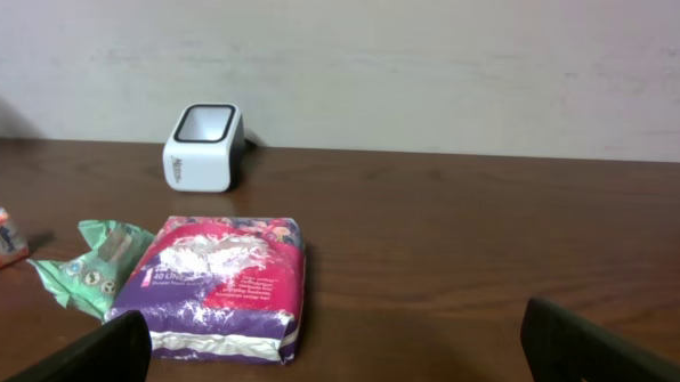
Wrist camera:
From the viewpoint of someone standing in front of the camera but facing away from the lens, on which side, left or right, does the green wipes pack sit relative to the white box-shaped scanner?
left

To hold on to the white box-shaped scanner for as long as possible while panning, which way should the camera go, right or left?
left

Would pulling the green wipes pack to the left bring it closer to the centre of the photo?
no

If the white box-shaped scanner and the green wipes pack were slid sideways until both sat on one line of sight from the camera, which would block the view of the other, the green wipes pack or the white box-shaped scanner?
the green wipes pack

